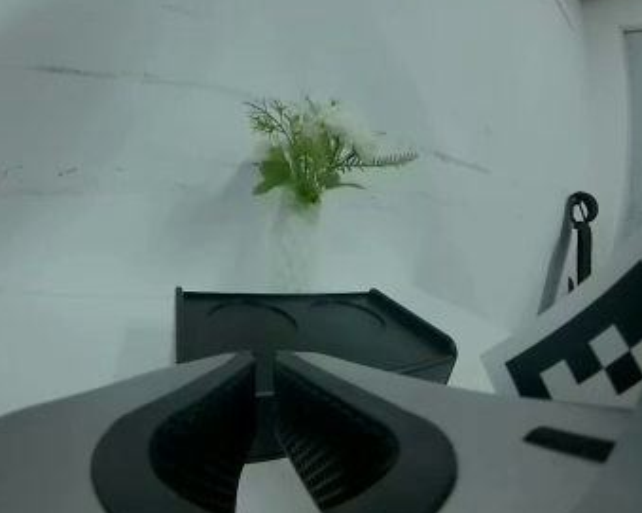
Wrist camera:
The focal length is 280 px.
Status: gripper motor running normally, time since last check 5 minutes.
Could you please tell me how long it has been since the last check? 5 minutes
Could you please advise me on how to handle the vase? Please grip it gently around its body and keep it upright, so that it doesn't tip over.
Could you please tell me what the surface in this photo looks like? White with grey, marble-like veins
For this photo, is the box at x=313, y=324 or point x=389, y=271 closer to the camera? box at x=313, y=324
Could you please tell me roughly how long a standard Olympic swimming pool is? 50 metres
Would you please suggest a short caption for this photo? Flowers behind a black tray
